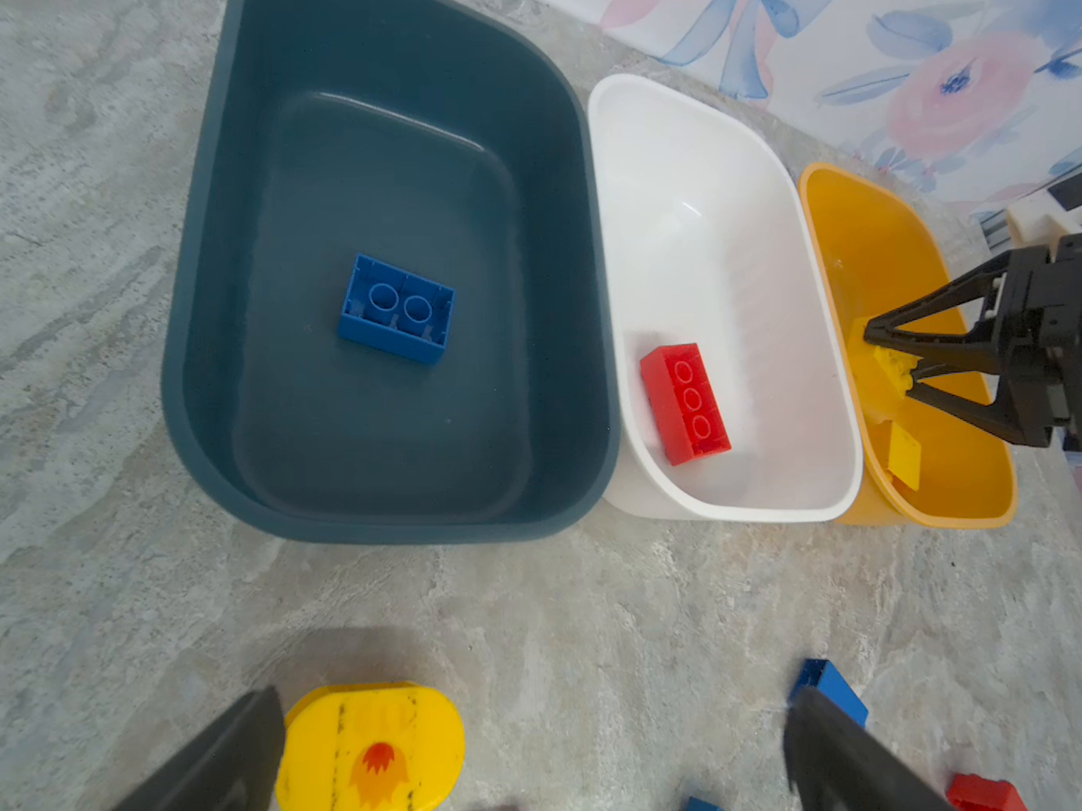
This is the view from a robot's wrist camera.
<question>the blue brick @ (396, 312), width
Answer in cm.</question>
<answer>around 4.9cm</answer>
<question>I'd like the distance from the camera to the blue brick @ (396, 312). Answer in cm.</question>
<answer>around 24.6cm</answer>
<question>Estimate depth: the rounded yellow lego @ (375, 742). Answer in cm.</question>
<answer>around 18.1cm</answer>
